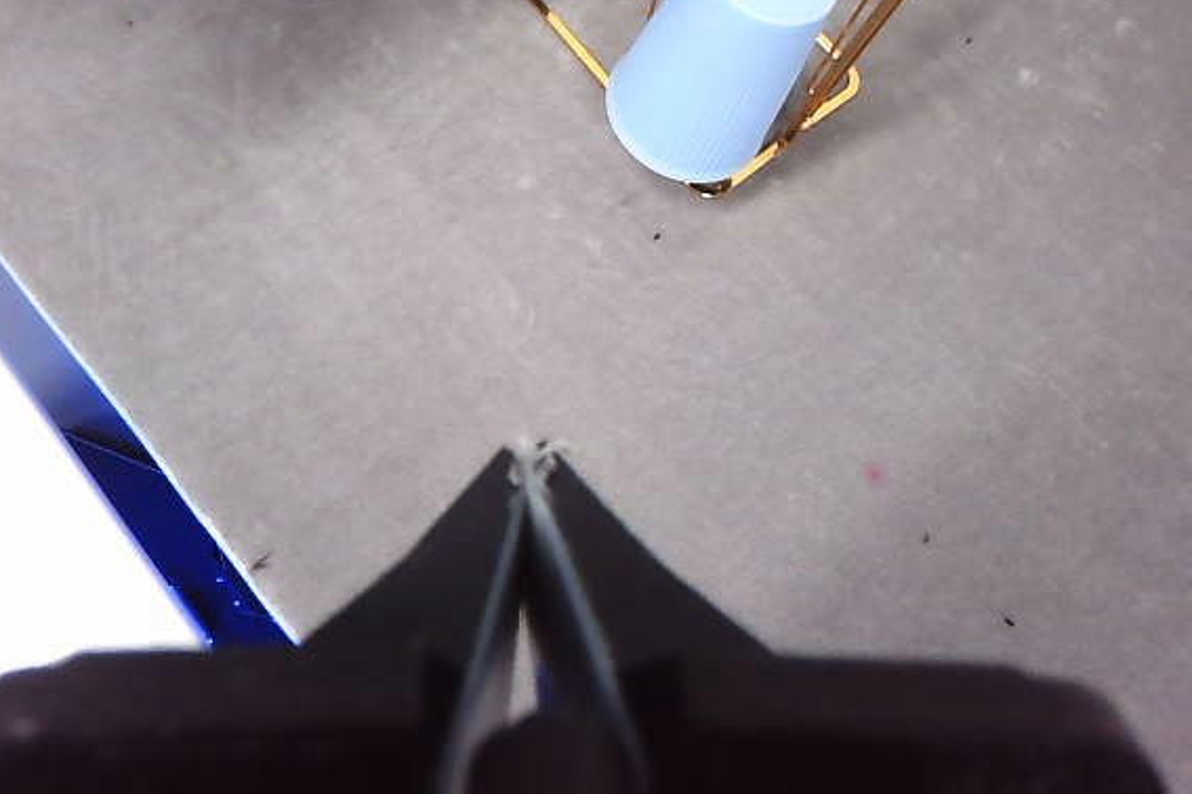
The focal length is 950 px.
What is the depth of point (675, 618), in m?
0.086
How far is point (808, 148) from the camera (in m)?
0.524
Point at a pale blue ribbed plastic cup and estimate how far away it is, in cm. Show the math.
Pixel: (703, 80)
Endpoints: (662, 0), (789, 90)
Apparent size = √((789 - 662)² + (90 - 0)²) = 156 px
Physical size ≈ 6.7 cm
Depth = focal length × physical size / apparent size = 950 × 6.7 / 156 = 40.8 cm
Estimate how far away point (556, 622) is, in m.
0.099
